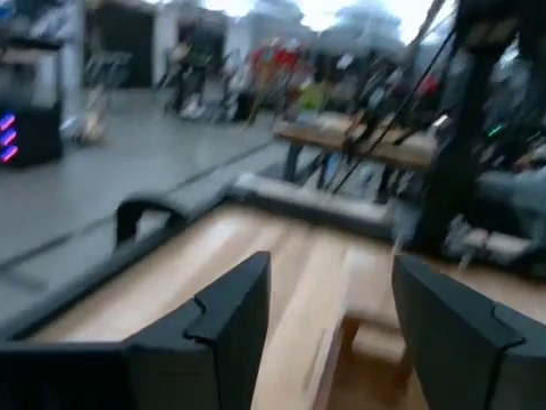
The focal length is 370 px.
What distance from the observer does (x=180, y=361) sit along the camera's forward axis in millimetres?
44

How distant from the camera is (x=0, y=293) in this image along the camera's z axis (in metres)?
1.747

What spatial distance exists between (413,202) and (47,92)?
439.3 cm

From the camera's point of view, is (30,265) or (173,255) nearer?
(173,255)

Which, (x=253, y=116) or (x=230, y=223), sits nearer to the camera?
(x=230, y=223)

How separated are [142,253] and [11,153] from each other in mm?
3388

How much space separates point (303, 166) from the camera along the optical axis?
179.8cm

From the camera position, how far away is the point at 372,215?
0.697 metres

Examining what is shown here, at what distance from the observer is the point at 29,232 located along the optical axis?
2282 mm

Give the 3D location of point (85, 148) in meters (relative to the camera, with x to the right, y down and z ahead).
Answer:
(-1.985, -0.601, 4.111)

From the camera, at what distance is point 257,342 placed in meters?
0.086

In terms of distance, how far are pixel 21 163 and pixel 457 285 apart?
3.834 meters

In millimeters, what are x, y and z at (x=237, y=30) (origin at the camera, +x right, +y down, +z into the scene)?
(-454, -2260, 4825)

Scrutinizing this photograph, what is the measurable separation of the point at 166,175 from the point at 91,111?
1604mm

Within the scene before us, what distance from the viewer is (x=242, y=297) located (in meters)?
0.075

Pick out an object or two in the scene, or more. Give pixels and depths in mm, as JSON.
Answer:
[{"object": "table", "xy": [383, 147], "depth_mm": 1665}]

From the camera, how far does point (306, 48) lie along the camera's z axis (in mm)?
4655

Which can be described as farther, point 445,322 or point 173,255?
point 173,255
